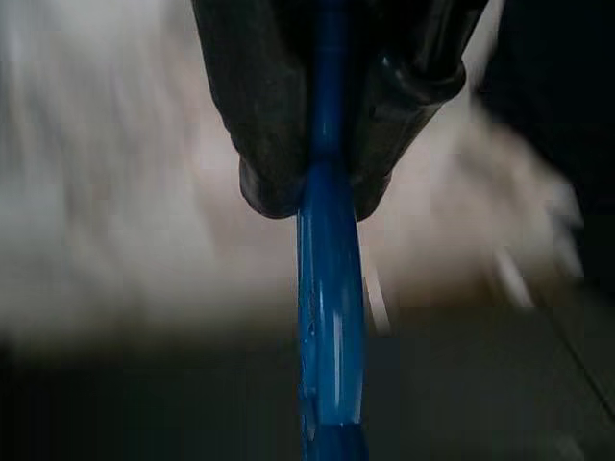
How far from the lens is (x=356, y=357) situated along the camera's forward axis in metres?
0.07

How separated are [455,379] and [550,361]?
21.7cm

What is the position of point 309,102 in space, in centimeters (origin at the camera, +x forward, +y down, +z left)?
(6.2, -2.2, 0.0)

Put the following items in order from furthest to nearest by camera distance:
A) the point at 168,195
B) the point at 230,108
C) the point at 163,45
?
1. the point at 168,195
2. the point at 163,45
3. the point at 230,108

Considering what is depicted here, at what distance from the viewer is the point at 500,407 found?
2.654 ft

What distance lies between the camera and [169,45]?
2.284ft

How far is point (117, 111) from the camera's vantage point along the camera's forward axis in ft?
2.54

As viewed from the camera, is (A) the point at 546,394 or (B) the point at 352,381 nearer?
(B) the point at 352,381

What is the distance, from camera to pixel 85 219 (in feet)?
3.00

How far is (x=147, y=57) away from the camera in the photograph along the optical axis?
2.331 feet

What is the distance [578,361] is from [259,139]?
103.3 centimetres

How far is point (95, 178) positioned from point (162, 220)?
170 millimetres

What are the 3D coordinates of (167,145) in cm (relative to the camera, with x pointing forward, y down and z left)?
(81.5, -19.4, 29.9)

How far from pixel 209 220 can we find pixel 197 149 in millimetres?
183

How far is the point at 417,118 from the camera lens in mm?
63

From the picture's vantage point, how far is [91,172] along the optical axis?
84.6 cm

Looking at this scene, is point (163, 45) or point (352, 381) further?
point (163, 45)
